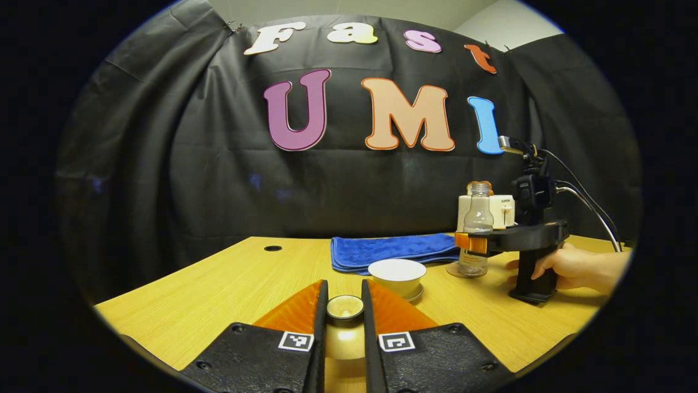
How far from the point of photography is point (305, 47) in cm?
61.1

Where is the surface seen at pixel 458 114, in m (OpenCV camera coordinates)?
(0.427, -0.362, 0.630)

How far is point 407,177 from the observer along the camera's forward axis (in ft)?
2.126

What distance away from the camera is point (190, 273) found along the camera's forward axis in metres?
0.274

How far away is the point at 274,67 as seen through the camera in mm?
612

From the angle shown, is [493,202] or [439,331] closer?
[439,331]

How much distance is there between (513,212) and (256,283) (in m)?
0.671

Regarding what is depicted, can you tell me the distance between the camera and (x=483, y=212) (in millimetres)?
282

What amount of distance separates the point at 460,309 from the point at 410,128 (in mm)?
615

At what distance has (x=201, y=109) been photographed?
53.4cm

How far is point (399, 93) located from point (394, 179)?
0.359 meters

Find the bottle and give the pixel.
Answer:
(477, 225)

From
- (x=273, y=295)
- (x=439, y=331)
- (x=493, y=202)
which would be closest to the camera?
(x=439, y=331)

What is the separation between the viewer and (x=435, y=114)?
2.045 feet

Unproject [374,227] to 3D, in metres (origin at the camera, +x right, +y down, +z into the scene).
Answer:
(0.088, 0.123, 0.681)

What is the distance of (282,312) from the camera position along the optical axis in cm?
9.5

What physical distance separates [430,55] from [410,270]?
0.944 metres

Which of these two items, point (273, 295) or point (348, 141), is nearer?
point (273, 295)

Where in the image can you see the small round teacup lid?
(344, 307)
